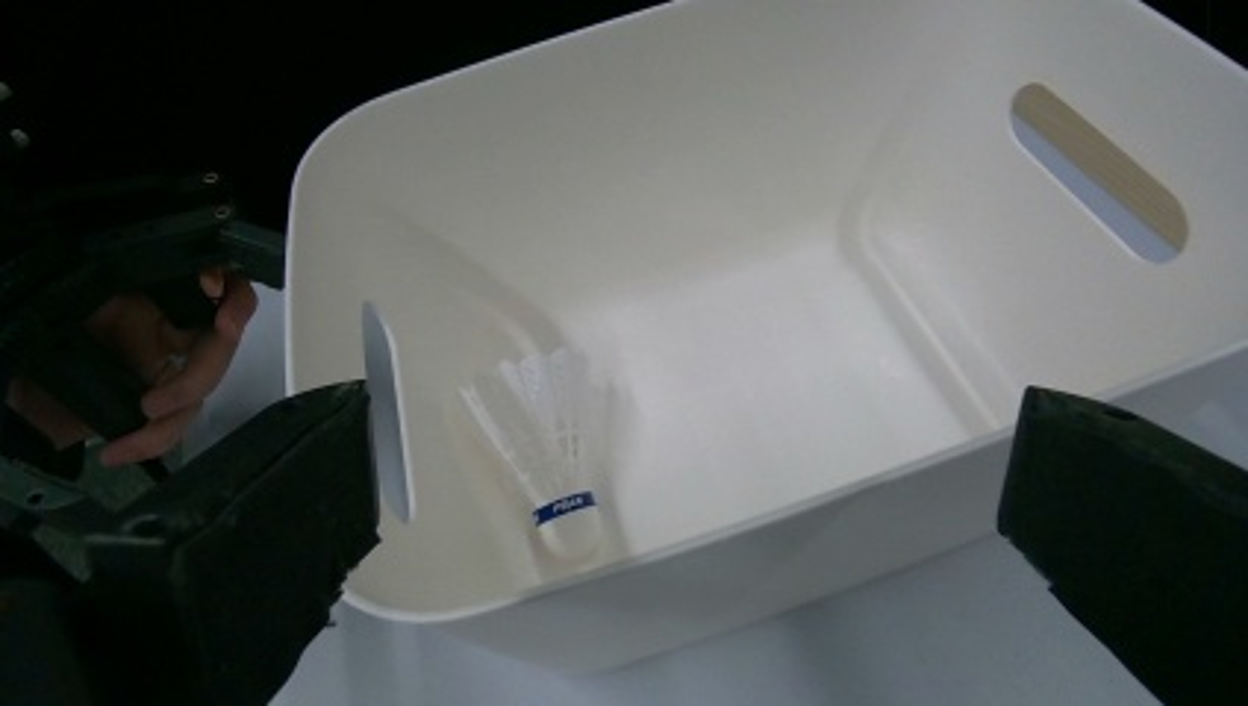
**Question:** In this image, is the white plastic shuttlecock narrower than 3 inches?
**Answer:** yep

**Question:** Could you tell me how long the white plastic shuttlecock is in the real world?
**Answer:** Estimated 3.6 inches.

**Question:** In this picture, how far from the camera is the white plastic shuttlecock?
**Answer:** About 11.9 inches.

**Question:** In the actual world, the white plastic bin seen at column 740, row 195 is how far from the white plastic shuttlecock seen at column 534, row 401?
**Answer:** About 5.5 inches, straight-line.

